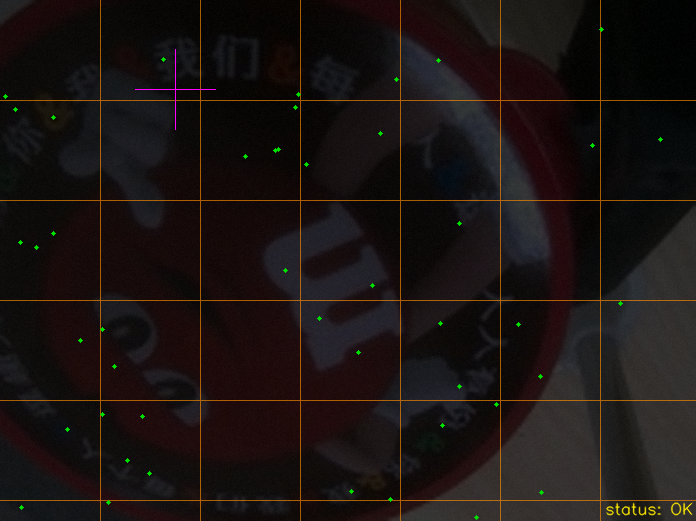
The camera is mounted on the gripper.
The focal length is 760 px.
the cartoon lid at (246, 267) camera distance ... 3.0 in
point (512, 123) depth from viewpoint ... 2.7 in
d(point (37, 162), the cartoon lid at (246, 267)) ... 0.9 in
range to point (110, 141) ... 2.8 in
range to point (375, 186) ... 2.8 in
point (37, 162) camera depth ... 2.9 in
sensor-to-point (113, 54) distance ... 2.7 in
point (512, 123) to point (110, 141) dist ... 1.5 in
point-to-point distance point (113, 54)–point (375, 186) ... 1.0 in
